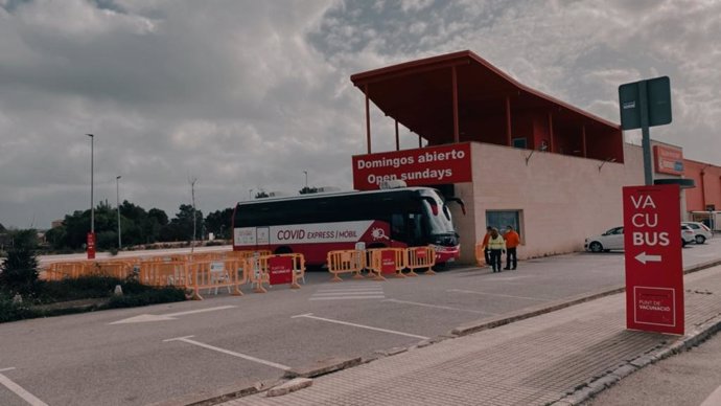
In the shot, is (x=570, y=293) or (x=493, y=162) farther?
(x=493, y=162)

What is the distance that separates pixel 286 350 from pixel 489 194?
19983 mm

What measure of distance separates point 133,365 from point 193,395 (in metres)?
2.25

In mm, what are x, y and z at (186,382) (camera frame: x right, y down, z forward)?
(-2034, 2095, 6414)

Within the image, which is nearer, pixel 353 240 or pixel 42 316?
pixel 42 316

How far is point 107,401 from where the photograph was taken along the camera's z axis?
19.0 ft

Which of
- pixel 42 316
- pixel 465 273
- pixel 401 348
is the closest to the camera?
pixel 401 348

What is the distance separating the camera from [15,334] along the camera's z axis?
34.5 feet

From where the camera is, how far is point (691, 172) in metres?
58.5

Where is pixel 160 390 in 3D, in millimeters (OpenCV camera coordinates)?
(-2223, 2083, 6094)

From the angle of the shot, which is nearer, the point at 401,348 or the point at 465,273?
the point at 401,348

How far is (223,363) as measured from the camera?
24.0 ft

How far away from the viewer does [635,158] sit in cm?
4453

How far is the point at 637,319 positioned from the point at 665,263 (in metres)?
0.93

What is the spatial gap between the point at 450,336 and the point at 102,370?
4.80 meters

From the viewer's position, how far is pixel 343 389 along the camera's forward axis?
5.63 meters

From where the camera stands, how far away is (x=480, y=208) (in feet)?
84.4

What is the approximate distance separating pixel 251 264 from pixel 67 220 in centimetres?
6769

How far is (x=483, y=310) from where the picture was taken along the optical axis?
37.3 feet

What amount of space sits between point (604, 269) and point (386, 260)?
8.16 meters

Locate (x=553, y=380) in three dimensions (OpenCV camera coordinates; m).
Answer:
(2.03, 1.87, 5.78)

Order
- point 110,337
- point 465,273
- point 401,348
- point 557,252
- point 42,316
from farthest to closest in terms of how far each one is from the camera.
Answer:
point 557,252
point 465,273
point 42,316
point 110,337
point 401,348

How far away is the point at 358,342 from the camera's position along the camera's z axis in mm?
8453
